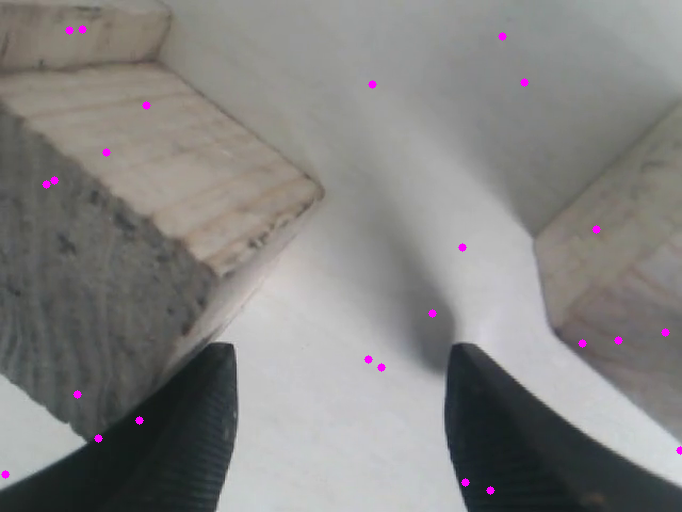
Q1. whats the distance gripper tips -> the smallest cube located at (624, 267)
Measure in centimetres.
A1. 6.7 centimeters

